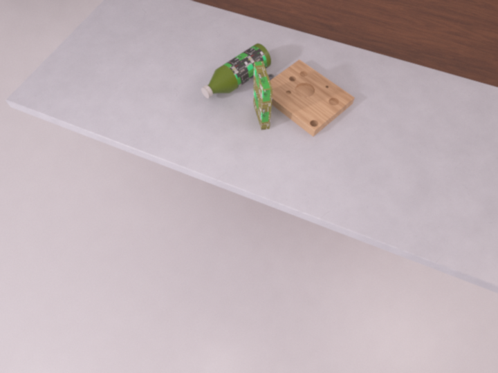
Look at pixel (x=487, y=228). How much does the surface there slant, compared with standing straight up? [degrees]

90 degrees

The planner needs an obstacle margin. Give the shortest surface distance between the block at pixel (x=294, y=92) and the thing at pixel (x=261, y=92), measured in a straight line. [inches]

0.6 in

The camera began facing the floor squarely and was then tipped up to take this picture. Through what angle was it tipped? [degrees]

30 degrees

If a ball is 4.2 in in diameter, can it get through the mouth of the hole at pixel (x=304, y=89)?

no

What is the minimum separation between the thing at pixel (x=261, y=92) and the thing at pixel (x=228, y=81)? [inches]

2.1 in

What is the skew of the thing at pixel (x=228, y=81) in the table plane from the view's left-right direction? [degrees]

43 degrees

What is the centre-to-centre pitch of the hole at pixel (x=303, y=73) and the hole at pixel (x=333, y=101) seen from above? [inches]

4.6 in

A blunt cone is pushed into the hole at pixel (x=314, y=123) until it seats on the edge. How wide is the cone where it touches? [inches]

0.8 in

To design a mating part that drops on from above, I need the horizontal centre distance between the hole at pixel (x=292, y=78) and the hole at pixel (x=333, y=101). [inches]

5.0 in

